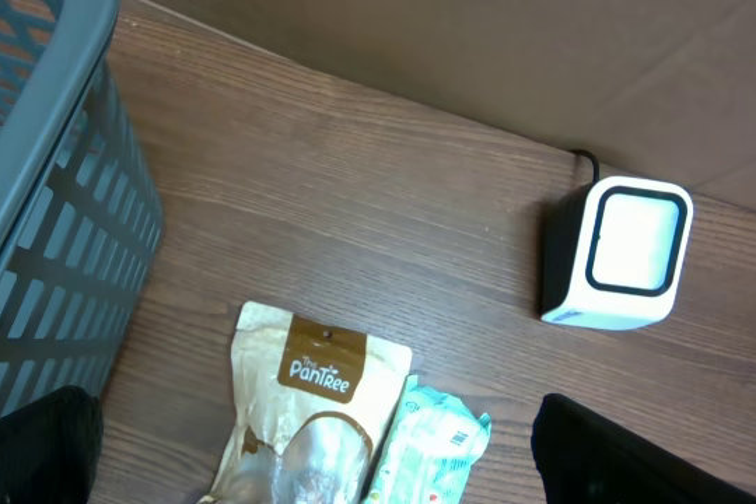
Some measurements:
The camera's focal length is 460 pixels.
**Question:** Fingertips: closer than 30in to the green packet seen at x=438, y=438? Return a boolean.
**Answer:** True

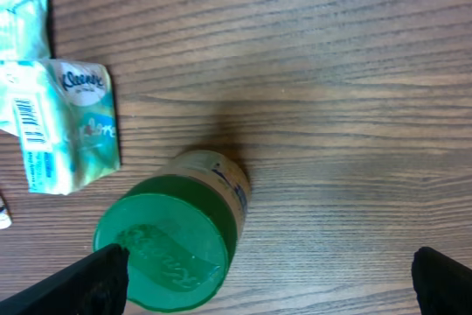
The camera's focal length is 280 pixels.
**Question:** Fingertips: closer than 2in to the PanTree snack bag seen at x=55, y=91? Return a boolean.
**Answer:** False

